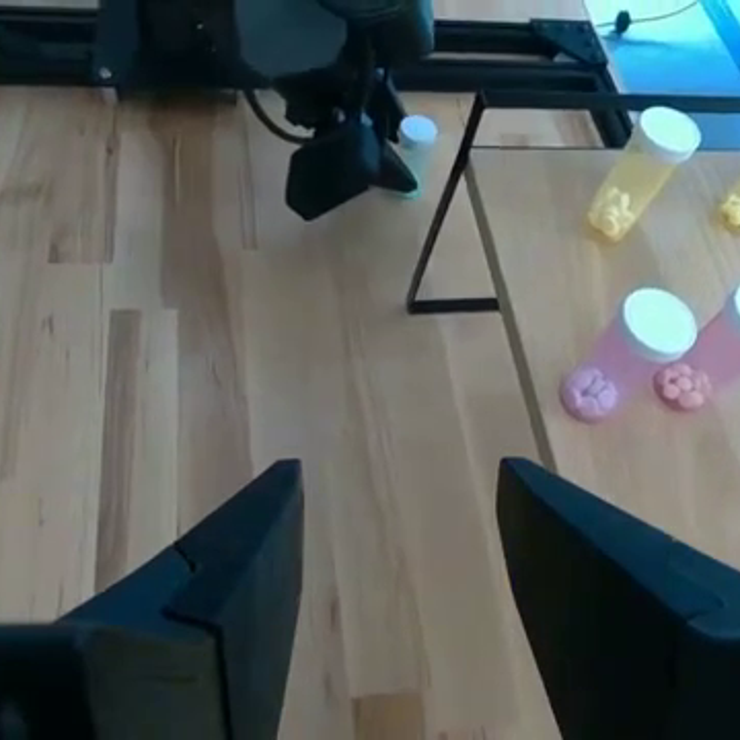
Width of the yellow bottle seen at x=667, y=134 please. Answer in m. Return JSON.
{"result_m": 0.024}
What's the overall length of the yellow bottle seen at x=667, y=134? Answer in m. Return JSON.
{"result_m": 0.061}
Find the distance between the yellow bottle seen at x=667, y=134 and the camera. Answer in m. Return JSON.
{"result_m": 0.275}
